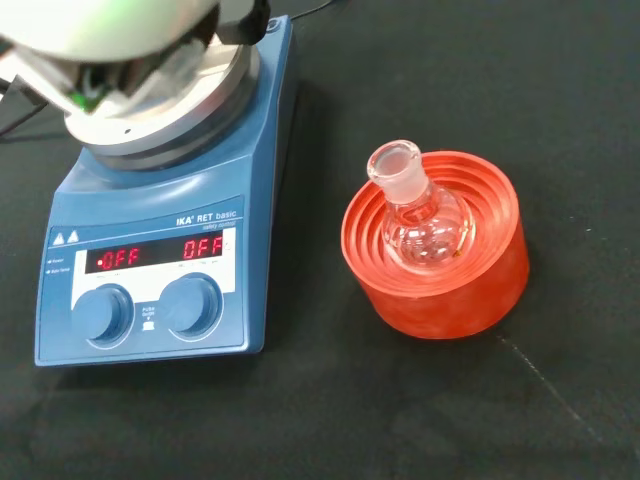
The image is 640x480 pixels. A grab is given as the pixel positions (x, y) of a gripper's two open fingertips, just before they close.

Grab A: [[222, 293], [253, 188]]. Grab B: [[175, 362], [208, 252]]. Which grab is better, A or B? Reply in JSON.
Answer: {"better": "B", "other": "misses"}

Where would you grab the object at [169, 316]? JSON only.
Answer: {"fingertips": [[169, 349], [208, 263]]}

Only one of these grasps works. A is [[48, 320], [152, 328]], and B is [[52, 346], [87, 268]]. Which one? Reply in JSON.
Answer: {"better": "A", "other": "misses"}

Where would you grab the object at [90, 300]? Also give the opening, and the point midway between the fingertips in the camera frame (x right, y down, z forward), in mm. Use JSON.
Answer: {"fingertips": [[84, 357], [116, 275]], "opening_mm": 52, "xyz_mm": [-136, 46, 378]}

